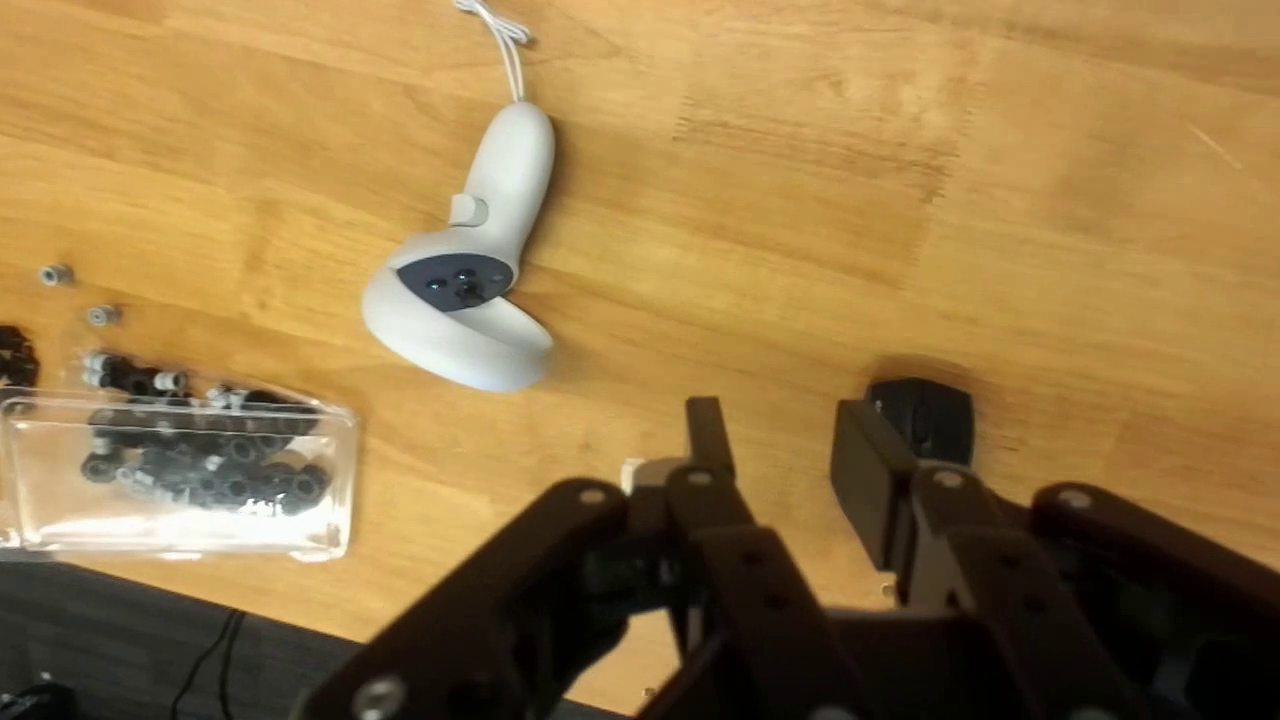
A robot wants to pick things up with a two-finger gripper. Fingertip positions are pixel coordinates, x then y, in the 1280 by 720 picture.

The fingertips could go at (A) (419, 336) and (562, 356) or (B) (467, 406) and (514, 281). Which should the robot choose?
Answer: B

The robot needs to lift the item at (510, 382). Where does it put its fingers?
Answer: [[423, 374], [478, 270]]

